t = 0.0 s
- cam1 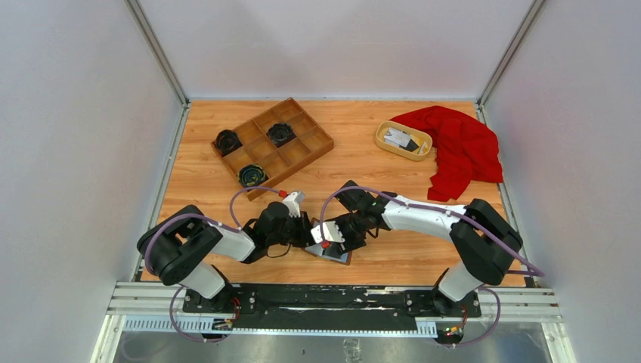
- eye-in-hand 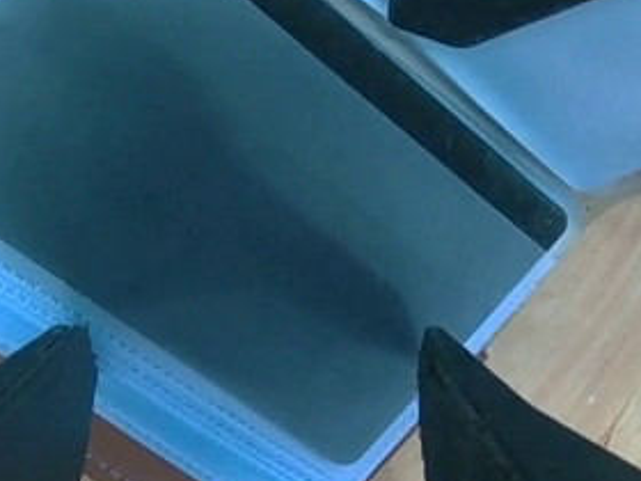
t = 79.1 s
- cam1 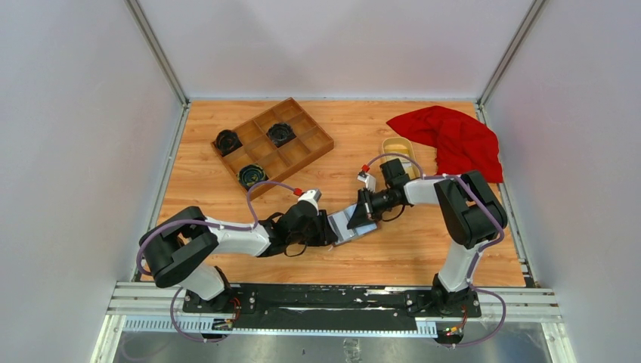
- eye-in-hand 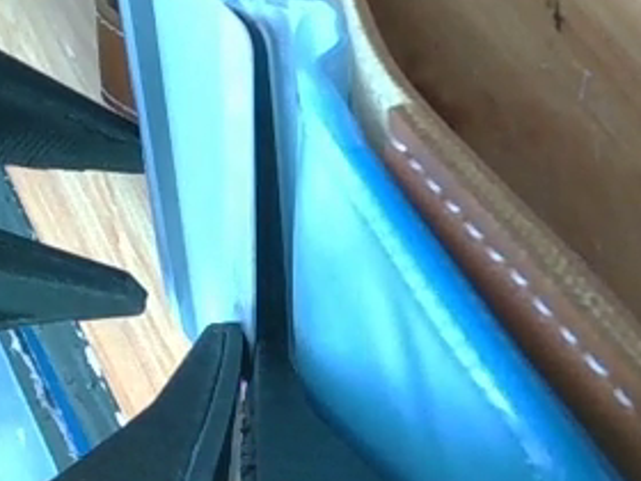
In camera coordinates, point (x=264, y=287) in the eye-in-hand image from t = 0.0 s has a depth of 148 mm.
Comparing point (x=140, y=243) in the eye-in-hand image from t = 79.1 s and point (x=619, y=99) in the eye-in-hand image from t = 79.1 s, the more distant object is point (x=140, y=243) in the eye-in-hand image from t = 79.1 s.
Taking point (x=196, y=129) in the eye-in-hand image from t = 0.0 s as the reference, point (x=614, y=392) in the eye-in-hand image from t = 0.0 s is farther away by 42 mm.
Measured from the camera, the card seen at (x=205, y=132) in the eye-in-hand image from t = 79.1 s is 144 mm away.
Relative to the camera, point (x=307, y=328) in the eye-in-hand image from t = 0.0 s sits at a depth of 151 mm.
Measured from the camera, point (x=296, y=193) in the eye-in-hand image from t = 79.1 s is 123 mm away.
